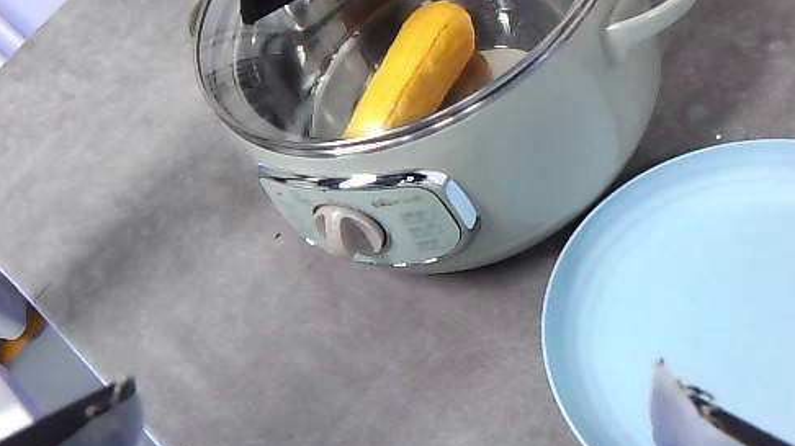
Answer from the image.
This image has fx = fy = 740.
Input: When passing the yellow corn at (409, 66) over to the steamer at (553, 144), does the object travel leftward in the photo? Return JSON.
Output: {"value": "no"}
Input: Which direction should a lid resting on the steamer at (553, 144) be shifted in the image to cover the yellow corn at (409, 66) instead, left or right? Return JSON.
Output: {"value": "left"}
